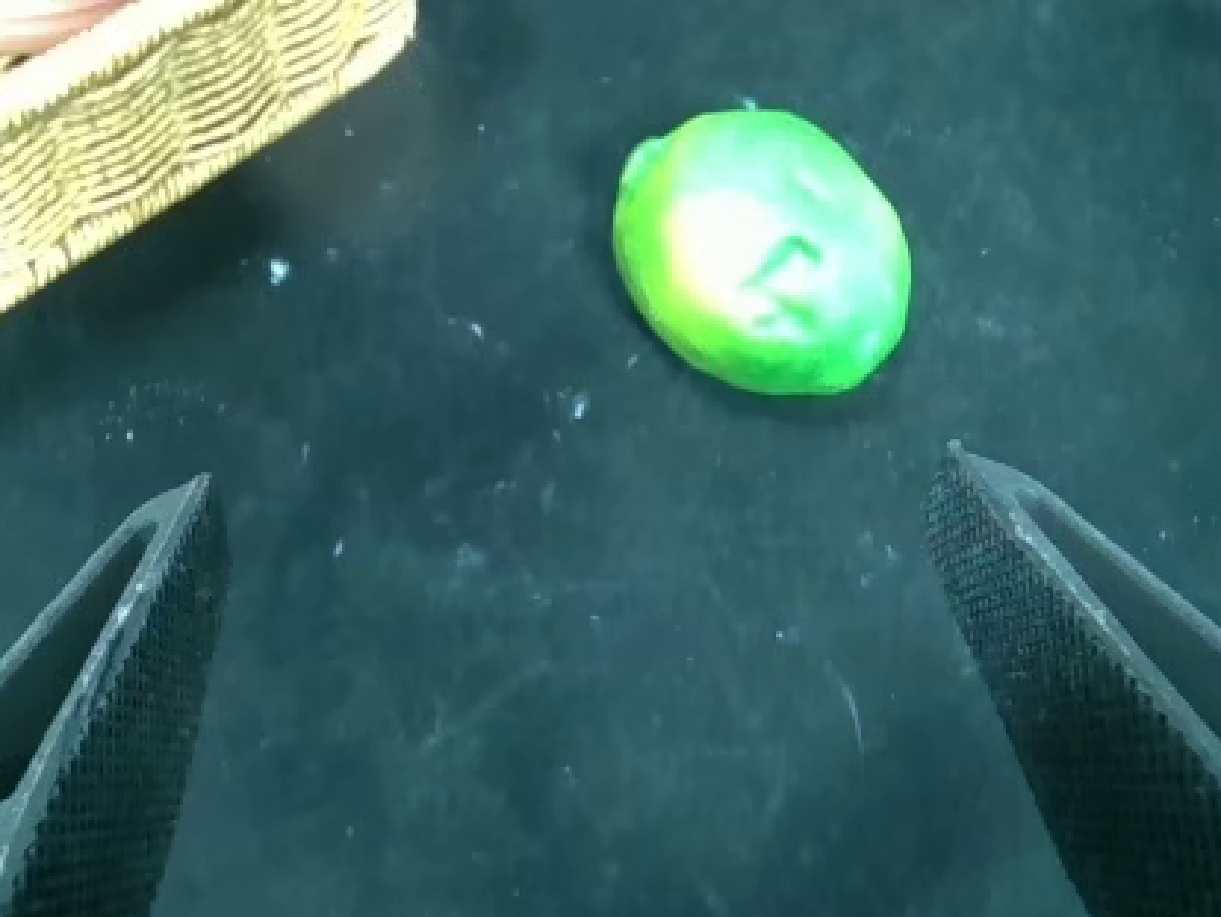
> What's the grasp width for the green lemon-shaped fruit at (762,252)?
75 millimetres
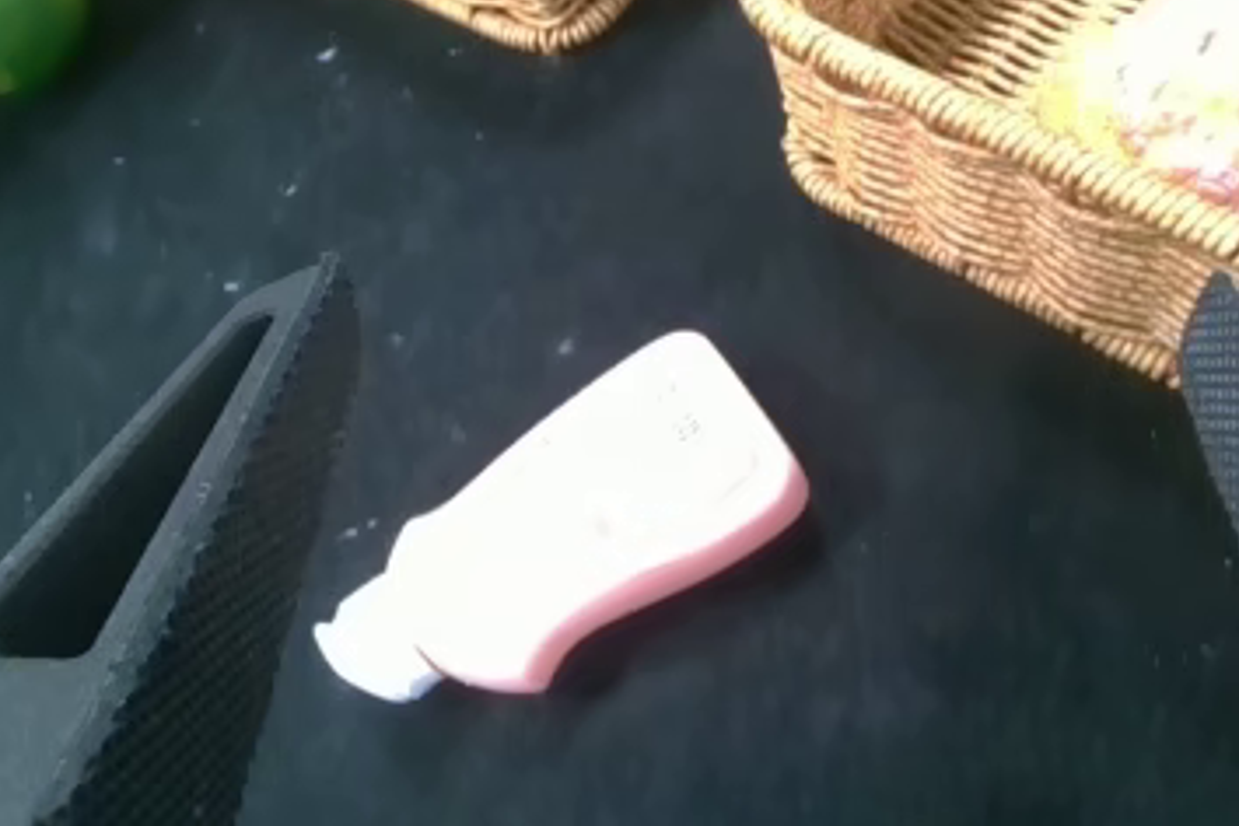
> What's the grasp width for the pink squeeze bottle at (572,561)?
47 millimetres
